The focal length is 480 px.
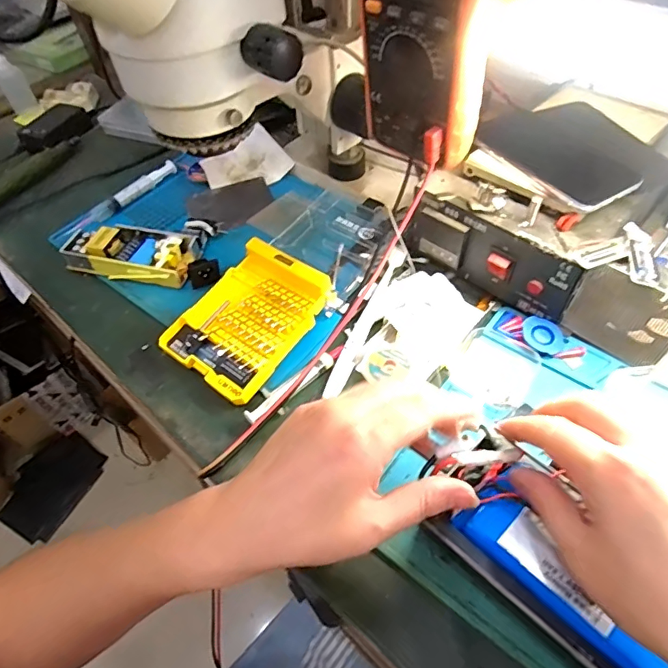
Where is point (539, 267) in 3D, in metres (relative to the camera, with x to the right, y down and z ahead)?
(0.170, -0.055, 0.399)

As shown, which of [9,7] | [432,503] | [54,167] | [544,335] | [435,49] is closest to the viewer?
[432,503]

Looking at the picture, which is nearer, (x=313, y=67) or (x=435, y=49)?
(x=435, y=49)

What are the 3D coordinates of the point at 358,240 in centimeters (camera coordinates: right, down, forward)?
(2.6, -10.0, 51.2)

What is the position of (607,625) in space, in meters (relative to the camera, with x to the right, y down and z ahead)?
(0.139, 0.148, 0.246)

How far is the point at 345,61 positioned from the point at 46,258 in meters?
0.40

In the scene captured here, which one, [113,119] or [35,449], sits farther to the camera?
[35,449]

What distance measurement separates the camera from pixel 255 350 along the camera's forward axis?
0.42m

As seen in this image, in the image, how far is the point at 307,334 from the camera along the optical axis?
17.22 inches

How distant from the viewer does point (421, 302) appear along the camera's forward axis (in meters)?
0.45

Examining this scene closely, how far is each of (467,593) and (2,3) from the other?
108.1cm

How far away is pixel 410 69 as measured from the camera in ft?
1.09

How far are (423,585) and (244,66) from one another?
380mm

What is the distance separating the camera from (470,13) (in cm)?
28.4

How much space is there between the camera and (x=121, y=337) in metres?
0.46

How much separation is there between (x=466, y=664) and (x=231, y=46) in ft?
1.40

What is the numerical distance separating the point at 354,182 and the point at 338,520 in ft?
1.38

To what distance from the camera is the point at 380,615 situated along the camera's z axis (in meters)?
0.31

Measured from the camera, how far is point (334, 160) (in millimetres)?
549

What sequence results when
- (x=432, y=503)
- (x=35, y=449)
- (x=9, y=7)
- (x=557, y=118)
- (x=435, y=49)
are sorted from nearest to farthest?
(x=432, y=503) → (x=435, y=49) → (x=557, y=118) → (x=9, y=7) → (x=35, y=449)

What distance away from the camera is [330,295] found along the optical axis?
43.9 cm

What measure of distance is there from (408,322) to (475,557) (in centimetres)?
20.9

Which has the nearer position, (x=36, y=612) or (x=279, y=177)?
(x=36, y=612)
